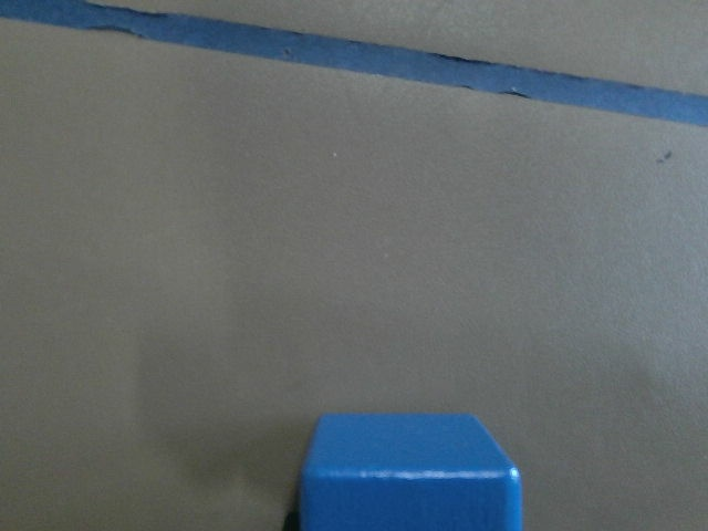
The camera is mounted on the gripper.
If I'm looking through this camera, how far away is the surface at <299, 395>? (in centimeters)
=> 16.6
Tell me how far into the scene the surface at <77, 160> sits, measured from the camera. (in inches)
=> 6.5
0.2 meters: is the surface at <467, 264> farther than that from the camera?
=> Nope
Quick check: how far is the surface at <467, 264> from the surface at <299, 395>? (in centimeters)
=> 7.0
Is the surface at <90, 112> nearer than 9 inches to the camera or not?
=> Yep
